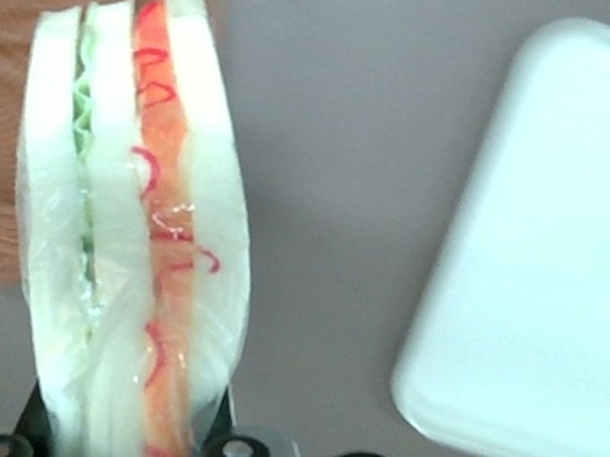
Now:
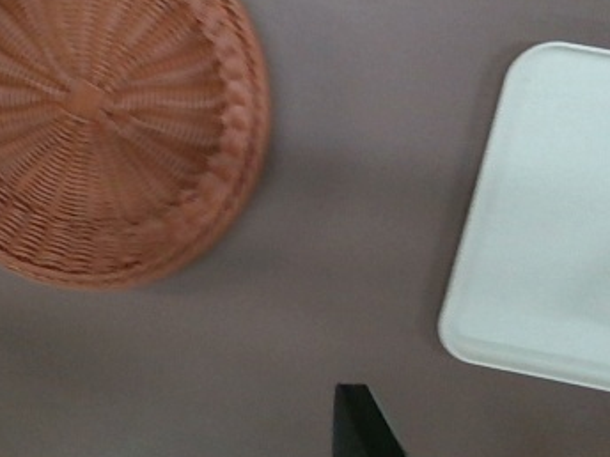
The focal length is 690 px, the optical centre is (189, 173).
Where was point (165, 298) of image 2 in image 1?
hidden
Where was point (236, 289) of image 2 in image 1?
hidden
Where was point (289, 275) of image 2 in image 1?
hidden
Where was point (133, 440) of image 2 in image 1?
out of view
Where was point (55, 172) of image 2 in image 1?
out of view
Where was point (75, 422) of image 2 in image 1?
out of view
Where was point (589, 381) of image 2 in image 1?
out of view
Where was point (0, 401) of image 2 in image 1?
out of view
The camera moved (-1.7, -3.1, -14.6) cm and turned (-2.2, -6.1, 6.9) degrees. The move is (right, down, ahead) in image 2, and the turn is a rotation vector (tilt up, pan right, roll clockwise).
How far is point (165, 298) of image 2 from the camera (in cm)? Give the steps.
Match in image 1: hidden, so can't triangulate
Depth ≈ 60.5 cm
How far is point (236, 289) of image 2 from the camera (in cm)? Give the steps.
Match in image 1: hidden, so can't triangulate
Depth ≈ 59.3 cm
